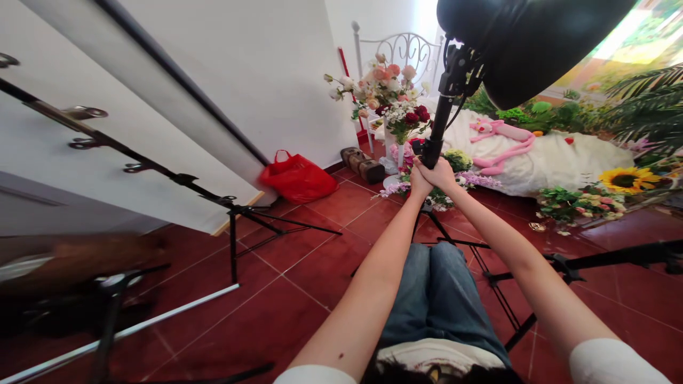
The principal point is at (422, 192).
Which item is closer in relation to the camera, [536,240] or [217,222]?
[217,222]

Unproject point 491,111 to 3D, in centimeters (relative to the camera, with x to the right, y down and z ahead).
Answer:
(88.7, -137.8, 218.8)

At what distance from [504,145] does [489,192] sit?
0.607m

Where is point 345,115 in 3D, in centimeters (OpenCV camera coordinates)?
(-60.4, -80.5, 134.4)

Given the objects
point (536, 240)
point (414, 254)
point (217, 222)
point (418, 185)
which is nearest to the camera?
point (418, 185)

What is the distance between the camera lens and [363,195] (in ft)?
5.139

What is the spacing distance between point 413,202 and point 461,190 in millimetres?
111

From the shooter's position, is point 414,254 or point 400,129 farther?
point 400,129

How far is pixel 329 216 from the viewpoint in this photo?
51.41 inches

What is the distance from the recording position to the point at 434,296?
1.599ft

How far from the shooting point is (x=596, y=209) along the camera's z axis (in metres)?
1.005

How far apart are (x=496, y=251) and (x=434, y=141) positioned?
0.959ft

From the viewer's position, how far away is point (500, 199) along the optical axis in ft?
5.653

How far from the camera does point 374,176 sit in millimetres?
1542

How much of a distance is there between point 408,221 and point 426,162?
0.177 m

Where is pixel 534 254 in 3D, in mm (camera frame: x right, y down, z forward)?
(176, 129, 267)

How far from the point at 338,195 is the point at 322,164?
0.450 metres

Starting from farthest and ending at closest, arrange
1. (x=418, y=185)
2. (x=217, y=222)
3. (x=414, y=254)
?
1. (x=217, y=222)
2. (x=414, y=254)
3. (x=418, y=185)

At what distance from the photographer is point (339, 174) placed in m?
1.745

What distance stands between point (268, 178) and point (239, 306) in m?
0.945

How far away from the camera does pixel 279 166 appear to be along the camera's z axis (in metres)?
1.222

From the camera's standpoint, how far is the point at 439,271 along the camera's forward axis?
538mm
